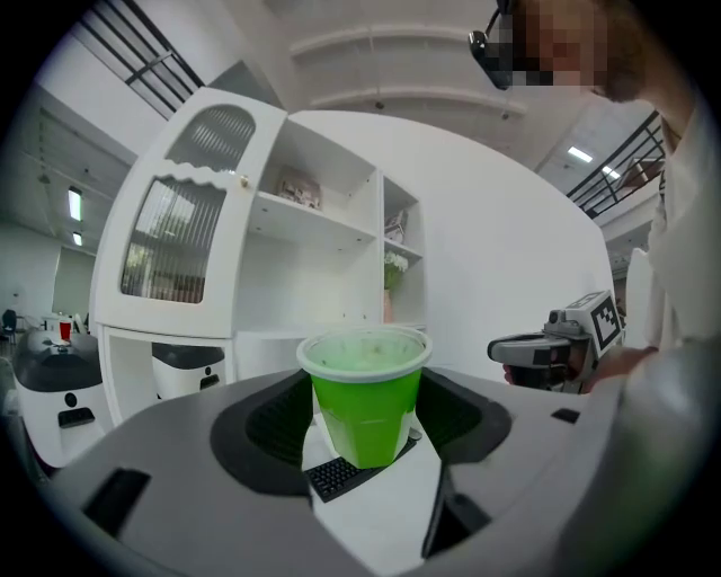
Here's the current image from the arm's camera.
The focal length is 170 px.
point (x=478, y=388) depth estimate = 7 centimetres
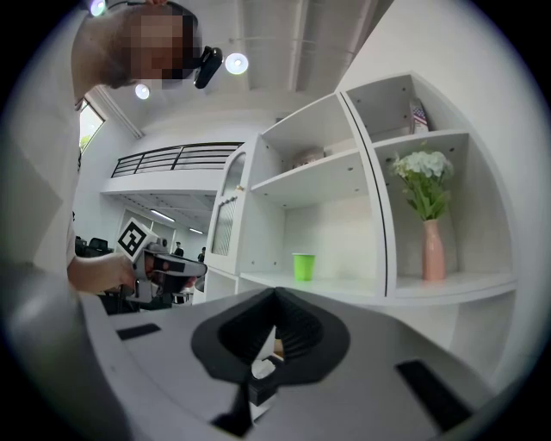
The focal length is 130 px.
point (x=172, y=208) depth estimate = 337 centimetres
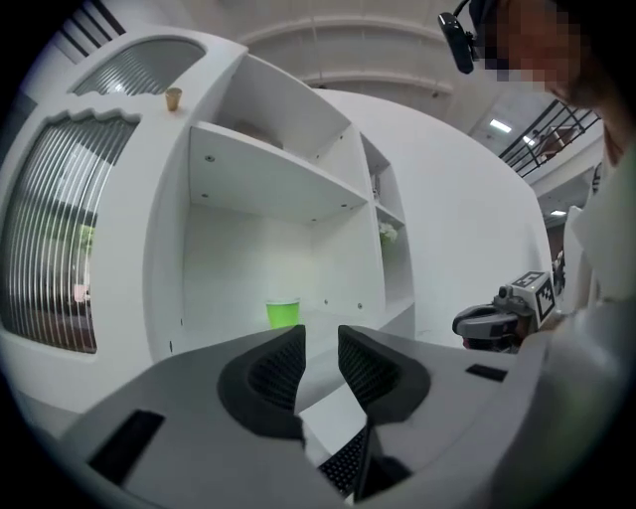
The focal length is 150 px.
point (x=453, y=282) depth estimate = 56 centimetres
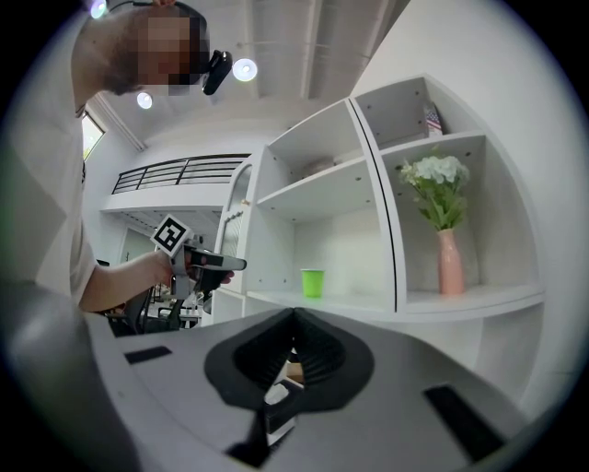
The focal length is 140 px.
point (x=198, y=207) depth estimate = 218 centimetres
